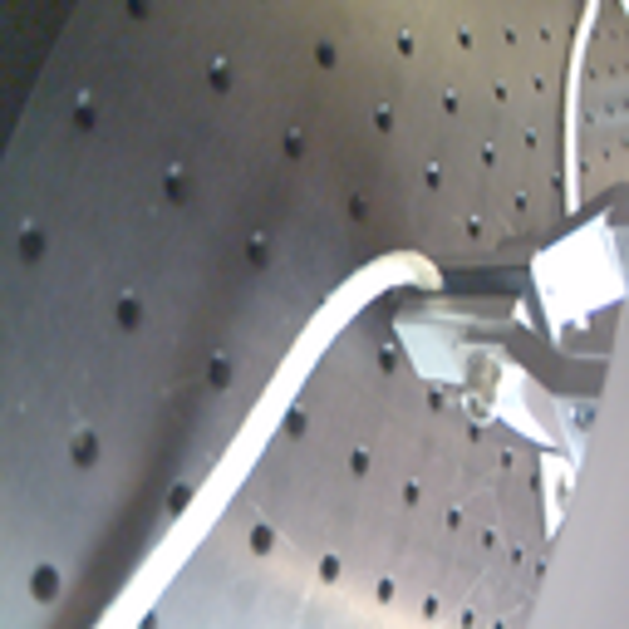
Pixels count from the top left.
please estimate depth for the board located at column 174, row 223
Roughly 11.5 cm.
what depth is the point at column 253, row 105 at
Roughly 12.7 cm.
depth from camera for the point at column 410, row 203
Roughly 15.9 cm.
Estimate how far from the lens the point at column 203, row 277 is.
Roughly 11.9 cm.
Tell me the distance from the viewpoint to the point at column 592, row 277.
Roughly 11.9 cm.
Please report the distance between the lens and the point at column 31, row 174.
Roughly 9.6 cm.
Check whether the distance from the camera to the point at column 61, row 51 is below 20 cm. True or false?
True.
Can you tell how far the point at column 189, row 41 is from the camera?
Roughly 11.7 cm.
